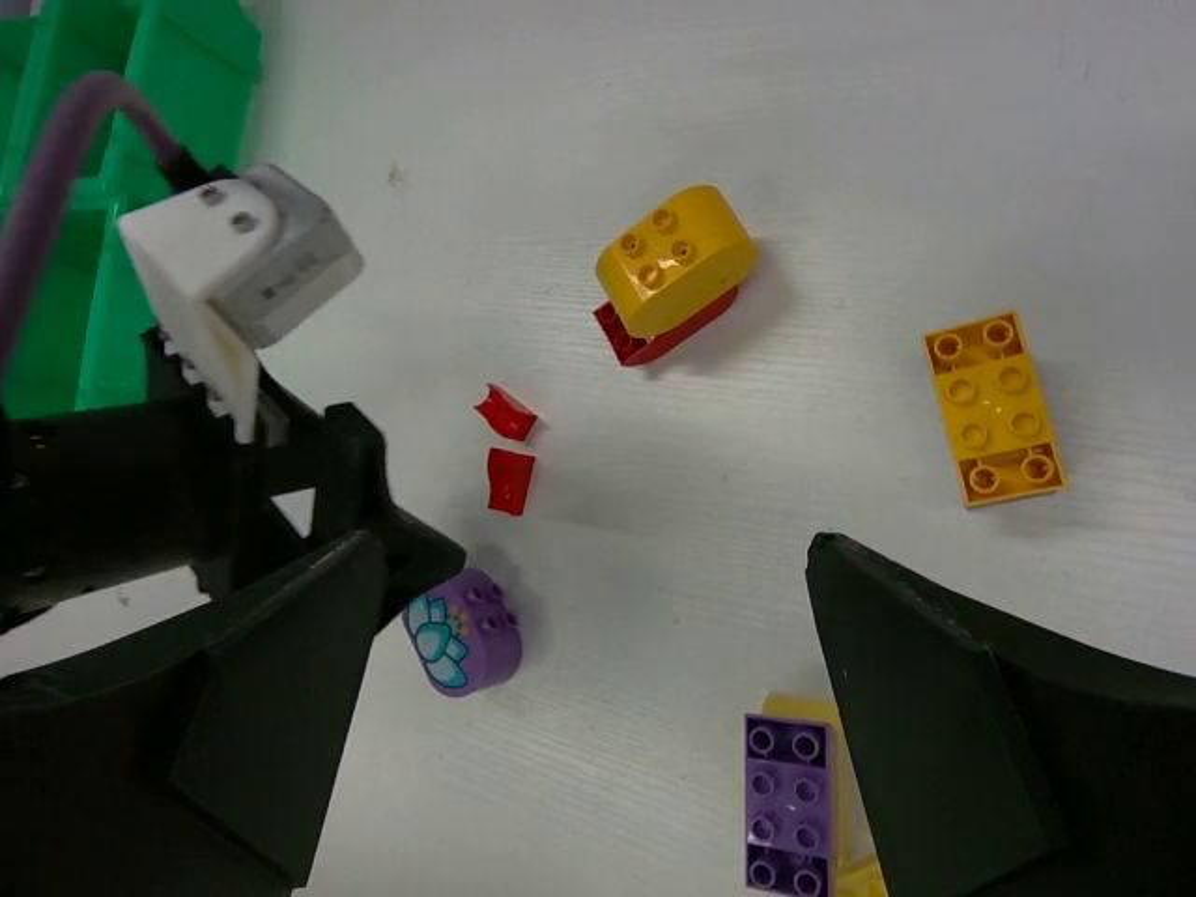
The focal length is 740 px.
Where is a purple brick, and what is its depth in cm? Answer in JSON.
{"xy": [462, 626], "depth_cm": 34.7}
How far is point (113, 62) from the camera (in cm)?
51.5
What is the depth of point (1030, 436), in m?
0.24
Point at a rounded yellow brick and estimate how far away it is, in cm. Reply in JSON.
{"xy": [692, 251], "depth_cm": 28.4}
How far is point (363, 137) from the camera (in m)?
0.45
